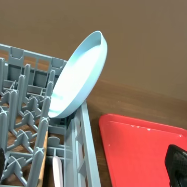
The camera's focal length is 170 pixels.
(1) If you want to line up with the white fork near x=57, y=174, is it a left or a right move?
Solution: Left.
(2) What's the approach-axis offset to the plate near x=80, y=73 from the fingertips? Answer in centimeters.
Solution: 25.8 centimeters.
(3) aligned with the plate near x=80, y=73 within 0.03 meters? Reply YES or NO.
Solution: NO.
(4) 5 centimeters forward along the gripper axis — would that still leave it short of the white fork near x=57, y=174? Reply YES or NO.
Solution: YES.
